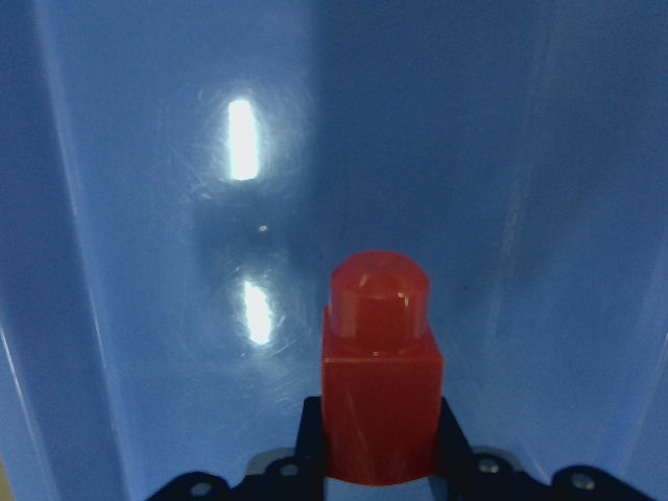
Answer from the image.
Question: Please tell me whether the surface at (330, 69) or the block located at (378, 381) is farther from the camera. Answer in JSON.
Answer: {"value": "surface at (330, 69)"}

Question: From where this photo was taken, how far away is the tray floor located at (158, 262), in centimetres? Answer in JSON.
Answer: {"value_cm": 18.2}

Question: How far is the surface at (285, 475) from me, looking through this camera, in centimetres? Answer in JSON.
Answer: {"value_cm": 10.8}

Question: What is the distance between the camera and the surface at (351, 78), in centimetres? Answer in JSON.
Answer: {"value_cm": 15.8}

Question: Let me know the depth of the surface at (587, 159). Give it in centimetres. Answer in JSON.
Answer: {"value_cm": 17.4}

